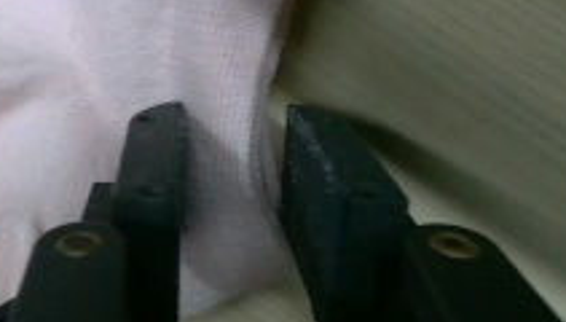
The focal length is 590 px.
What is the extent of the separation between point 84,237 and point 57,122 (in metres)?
0.033

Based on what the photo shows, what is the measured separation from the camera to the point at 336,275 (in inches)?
3.02

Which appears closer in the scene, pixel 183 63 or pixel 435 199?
pixel 183 63

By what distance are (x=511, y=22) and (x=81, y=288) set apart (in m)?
0.092

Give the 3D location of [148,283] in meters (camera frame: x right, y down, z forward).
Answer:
(-0.017, 0.015, 0.071)

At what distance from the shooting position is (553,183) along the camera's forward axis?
0.380 feet

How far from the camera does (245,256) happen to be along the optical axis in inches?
3.67

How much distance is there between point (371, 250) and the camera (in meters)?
0.076

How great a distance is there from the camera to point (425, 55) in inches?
4.49

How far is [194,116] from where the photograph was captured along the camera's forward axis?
9.1cm

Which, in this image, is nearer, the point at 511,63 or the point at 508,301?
the point at 508,301

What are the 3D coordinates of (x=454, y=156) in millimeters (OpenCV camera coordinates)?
(31, -1, 115)

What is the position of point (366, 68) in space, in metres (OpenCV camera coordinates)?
(0.015, -0.018, 0.114)

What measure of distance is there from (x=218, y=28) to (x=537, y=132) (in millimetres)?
64

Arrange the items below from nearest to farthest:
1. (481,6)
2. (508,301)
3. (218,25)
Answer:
(508,301) → (218,25) → (481,6)

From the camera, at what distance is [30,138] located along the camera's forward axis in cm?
9.2

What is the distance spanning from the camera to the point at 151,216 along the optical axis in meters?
0.069

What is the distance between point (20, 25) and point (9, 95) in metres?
0.012

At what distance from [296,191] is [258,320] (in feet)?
0.120

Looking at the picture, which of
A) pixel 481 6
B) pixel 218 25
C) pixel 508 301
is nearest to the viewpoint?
pixel 508 301

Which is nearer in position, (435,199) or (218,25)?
(218,25)

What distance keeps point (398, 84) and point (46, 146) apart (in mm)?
65

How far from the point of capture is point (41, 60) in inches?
3.58
